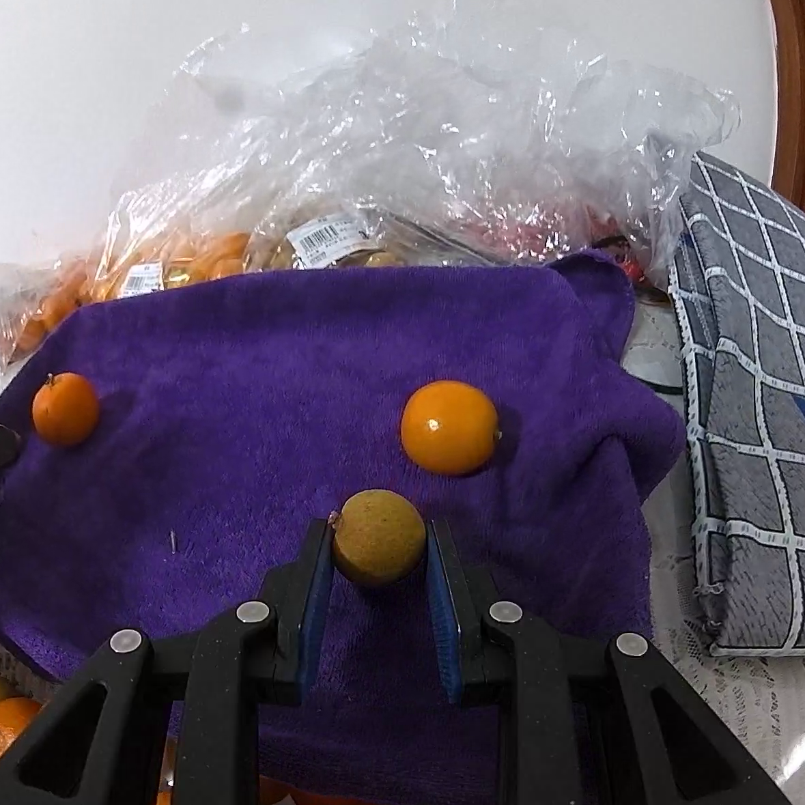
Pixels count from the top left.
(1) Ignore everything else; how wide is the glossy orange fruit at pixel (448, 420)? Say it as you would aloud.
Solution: Three centimetres
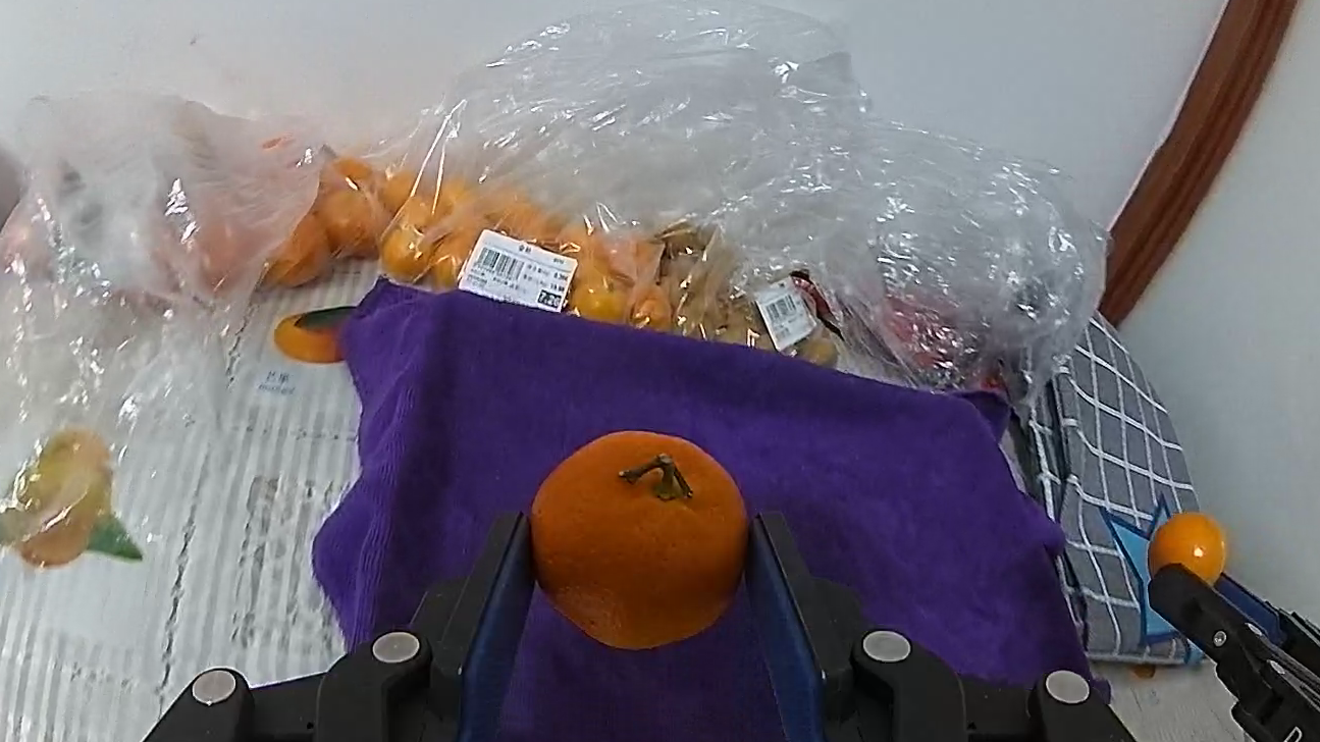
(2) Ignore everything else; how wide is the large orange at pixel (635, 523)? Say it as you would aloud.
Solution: Four centimetres
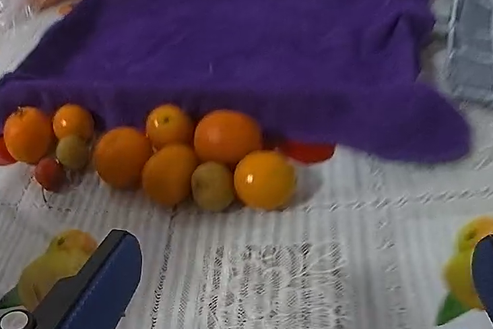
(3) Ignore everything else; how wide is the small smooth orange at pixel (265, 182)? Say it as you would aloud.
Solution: Three centimetres
